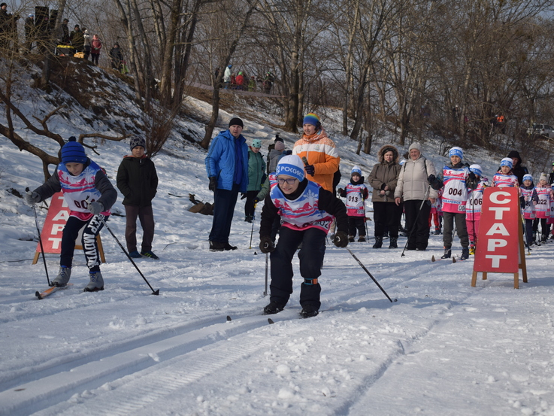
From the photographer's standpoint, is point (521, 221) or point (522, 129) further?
point (522, 129)

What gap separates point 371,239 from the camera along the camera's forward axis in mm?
13305

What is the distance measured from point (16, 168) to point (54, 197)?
5387mm

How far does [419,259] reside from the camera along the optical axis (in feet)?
29.1

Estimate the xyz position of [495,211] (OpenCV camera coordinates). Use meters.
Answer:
(2.76, 0.05, 7.03)

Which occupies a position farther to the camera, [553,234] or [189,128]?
[189,128]

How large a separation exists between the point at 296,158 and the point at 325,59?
2376cm

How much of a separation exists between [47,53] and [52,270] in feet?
17.8

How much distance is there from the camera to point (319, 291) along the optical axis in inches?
192

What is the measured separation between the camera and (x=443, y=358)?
11.5 feet

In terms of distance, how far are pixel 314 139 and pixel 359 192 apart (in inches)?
220

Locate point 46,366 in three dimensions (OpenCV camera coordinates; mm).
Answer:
(-1352, 929, 3268)

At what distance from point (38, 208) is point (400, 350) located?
29.5 feet

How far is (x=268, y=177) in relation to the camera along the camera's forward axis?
1070cm

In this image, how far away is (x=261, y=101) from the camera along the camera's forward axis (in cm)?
3294

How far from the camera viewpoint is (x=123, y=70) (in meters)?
25.8

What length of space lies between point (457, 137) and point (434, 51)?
11925 mm

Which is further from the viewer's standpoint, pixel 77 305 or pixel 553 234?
pixel 553 234

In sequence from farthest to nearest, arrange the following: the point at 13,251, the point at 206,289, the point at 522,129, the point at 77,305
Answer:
the point at 522,129 → the point at 13,251 → the point at 206,289 → the point at 77,305

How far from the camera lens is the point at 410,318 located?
15.1 ft

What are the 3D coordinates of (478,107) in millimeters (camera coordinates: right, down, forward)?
(13582, -6791, 37517)

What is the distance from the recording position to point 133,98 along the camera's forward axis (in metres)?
21.5

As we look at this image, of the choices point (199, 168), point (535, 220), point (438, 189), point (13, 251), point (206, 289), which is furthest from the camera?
point (199, 168)
